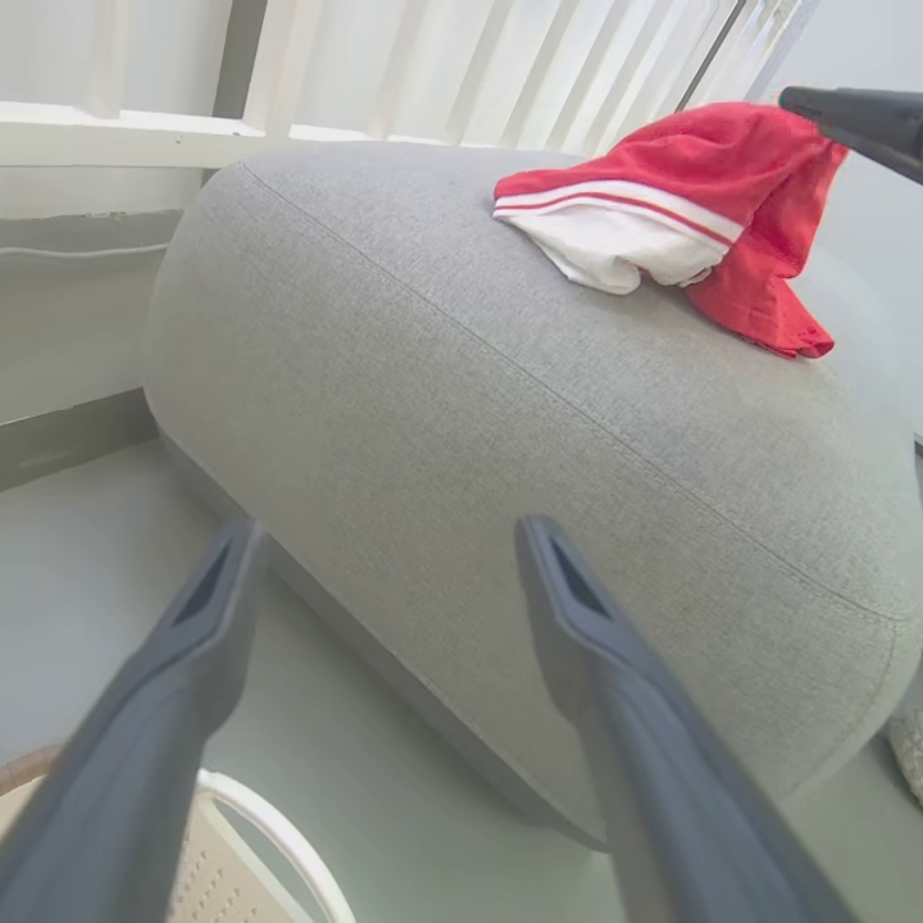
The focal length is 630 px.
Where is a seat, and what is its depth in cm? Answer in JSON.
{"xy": [504, 410], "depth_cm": 35.2}
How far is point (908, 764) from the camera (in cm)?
68.8
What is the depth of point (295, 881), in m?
0.278
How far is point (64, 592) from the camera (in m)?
0.512
